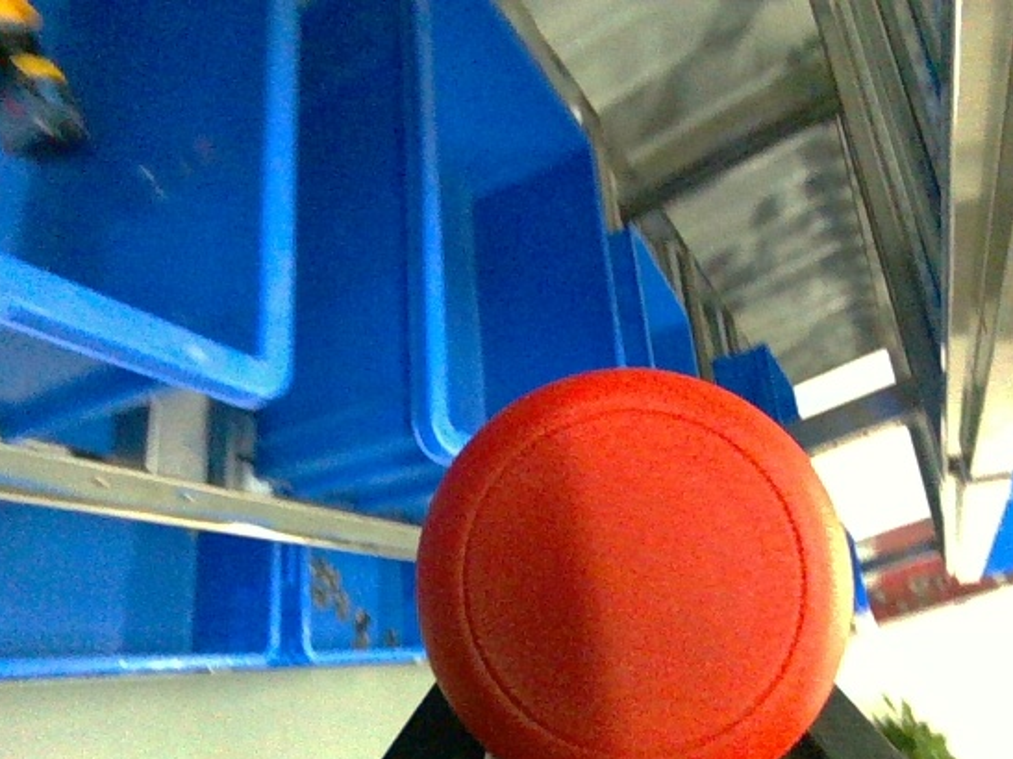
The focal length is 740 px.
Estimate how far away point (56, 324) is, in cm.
23.8
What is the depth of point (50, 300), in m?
0.236
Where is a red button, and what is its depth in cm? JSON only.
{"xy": [632, 584], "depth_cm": 6.4}
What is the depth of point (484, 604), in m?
0.065
